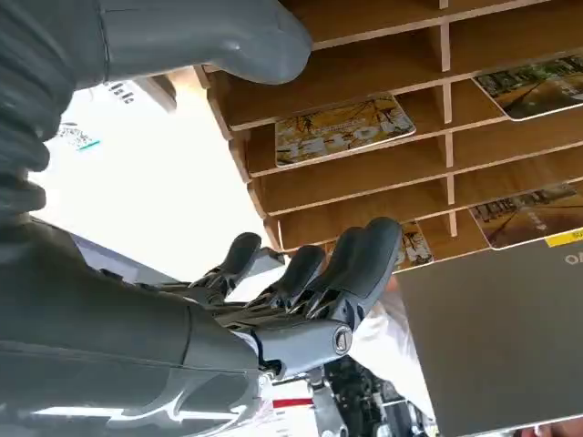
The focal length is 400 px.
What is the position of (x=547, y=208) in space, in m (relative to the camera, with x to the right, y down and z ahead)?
(0.133, -0.005, 0.195)

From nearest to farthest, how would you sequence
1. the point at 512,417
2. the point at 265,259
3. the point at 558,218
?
the point at 558,218 → the point at 512,417 → the point at 265,259

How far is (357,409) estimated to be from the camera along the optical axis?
6.322 ft

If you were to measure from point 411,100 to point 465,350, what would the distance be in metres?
0.223

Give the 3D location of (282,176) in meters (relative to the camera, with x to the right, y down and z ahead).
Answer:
(-0.004, -0.023, 0.217)

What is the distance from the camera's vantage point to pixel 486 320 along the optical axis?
322 millimetres

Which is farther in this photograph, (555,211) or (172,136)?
(172,136)

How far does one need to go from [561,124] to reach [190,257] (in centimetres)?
43.1

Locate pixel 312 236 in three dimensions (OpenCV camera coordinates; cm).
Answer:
(1.3, 1.0, 22.9)

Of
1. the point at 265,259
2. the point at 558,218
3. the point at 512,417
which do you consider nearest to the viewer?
the point at 558,218

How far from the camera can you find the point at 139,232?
43.2cm

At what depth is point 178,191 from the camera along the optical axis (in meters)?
0.371

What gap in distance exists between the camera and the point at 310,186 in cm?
21.1

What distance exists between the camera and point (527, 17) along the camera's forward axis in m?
0.173

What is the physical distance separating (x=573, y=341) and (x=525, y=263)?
7.6 cm

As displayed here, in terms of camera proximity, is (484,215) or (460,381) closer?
(484,215)

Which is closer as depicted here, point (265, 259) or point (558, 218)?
point (558, 218)

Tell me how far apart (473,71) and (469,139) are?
0.150 feet

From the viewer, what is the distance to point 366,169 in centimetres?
20.8

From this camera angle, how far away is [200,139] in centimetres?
31.2

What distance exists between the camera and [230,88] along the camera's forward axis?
188mm

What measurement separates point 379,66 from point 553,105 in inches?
2.87

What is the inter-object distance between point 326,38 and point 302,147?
4.4cm
